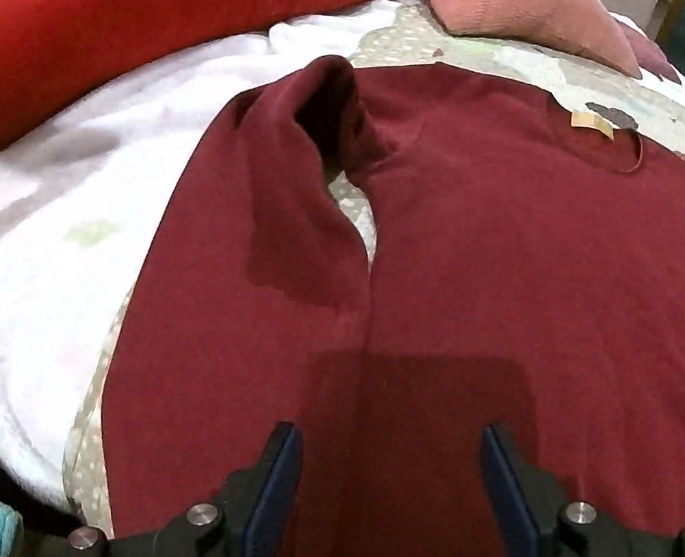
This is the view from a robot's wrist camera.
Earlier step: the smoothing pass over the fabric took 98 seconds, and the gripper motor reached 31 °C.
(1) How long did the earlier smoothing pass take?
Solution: The earlier smoothing pass took 98 seconds.
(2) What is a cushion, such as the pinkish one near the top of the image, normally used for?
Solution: A cushion is normally used to provide comfort and support when a person sits or lies down.
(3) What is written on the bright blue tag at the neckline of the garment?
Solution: The tag at the neckline is not bright blue; it is pale yellow.
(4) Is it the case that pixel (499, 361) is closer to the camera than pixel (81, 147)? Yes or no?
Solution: yes
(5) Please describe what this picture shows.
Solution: The picture shows a dark red long-sleeved garment spread out on light-coloured bedding, with cushions behind it and the two dark fingers of a gripper at the bottom edge.
